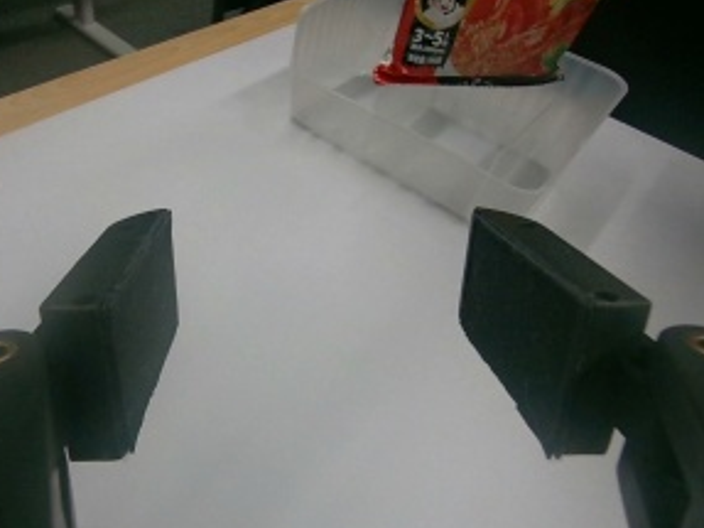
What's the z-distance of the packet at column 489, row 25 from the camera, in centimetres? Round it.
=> 38 centimetres
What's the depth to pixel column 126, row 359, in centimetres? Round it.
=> 8 centimetres
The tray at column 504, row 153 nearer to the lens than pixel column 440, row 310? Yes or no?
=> no
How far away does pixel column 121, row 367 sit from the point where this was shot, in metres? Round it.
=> 0.07 metres
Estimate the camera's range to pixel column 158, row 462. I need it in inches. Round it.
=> 10 inches
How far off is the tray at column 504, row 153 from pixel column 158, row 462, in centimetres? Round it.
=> 38 centimetres
